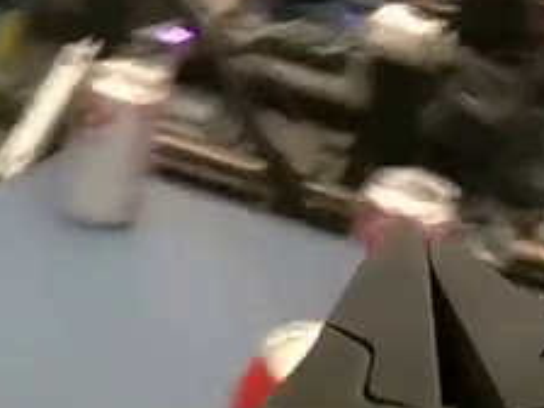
width check, the cola can @ x=127, y=88 vs 1 in: is it wider
(A) No (B) Yes
B

Let me know the depth of the cola can @ x=127, y=88.
(A) 39 in (B) 14 in (C) 65 in (D) 23 in
D

In the real world, how long is the cola can @ x=127, y=88?
(A) 11 in (B) 5 in
B

